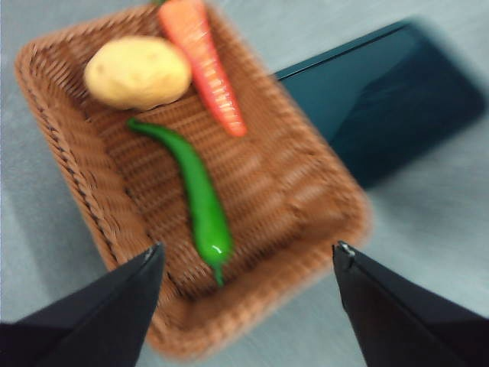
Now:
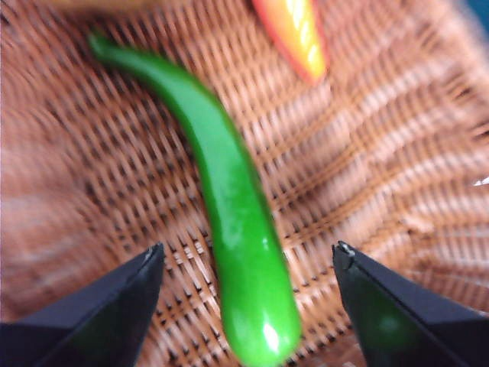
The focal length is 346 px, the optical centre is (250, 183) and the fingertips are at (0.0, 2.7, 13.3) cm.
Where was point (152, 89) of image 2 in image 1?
[161, 143]
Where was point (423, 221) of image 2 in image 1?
[300, 205]
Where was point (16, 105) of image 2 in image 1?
[96, 151]
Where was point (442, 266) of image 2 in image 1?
[310, 226]
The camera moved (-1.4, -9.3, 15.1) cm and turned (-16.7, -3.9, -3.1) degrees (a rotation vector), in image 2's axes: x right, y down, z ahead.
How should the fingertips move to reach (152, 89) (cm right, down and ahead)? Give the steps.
Same point in image 1: (161, 143)
Lens distortion: small
Corrected for the turn = (161, 143) rotated by (16.7, 3.9, 3.1) degrees = (185, 31)
Disparity in y = 31 - 89 = -58 px
Pixels from centre = 31 - 183 = -152 px
Depth = (focal length * move down - pixels from centre * move ahead) / disparity = (346 * (-9.3) - (-152) * 15.1) / (-58) = (-3217.8 - (-2295.2)) / (-58) = -922.6 / (-58) = 15.9 cm
Right of the camera = (x - centre x) * depth / focal length = (152 - 250) * 15.9 / 346 = -4.5 cm
Down from the camera = (y - centre y) * depth / focal length = (89 - 183) * 15.9 / 346 = -4.3 cm
Offset = (right, down, depth) - fingertips = (-4.5, -4.3, 15.9) - (0.0, 2.7, 13.3) = (-4.5, -7.0, 2.6) cm
Would closing now pinch that exact spot? no
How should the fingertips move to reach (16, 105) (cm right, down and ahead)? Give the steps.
Same point in image 1: (96, 151)
Lens distortion: small
Corrected for the turn = (96, 151) rotated by (16.7, 3.9, 3.1) degrees = (118, 37)
Disparity in x = 118 - 16 = 102 px
Pixels from centre = 118 - 250 = -132 px
Depth = (focal length * move right - pixels from centre * move ahead) / disparity = (346 * (-1.4) - (-132) * 15.1) / 102 = (-484.4 - (-1993.2)) / 102 = 1508.8 / 102 = 14.8 cm
Right of the camera = (x - centre x) * depth / focal length = (16 - 250) * 14.8 / 346 = -10.0 cm
Down from the camera = (y - centre y) * depth / focal length = (105 - 183) * 14.8 / 346 = -3.3 cm
Offset = (right, down, depth) - fingertips = (-10.0, -3.3, 14.8) - (0.0, 2.7, 13.3) = (-10.0, -6.0, 1.5) cm
Would closing now pinch that exact spot? no
